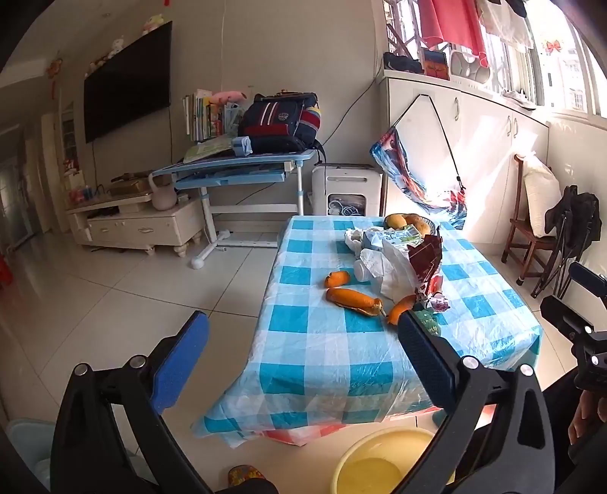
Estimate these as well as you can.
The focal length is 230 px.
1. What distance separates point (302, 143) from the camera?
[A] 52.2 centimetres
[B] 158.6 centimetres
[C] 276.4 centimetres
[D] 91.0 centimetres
[D] 91.0 centimetres
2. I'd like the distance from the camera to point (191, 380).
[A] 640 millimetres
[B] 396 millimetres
[A] 640 millimetres
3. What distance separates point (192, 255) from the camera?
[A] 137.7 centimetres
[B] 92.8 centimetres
[A] 137.7 centimetres
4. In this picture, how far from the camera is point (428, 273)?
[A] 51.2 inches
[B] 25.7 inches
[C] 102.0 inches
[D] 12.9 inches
[D] 12.9 inches
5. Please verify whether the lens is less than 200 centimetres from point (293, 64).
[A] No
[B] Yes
[B] Yes
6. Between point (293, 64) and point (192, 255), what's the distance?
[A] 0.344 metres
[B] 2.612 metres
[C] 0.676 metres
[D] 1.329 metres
[D] 1.329 metres
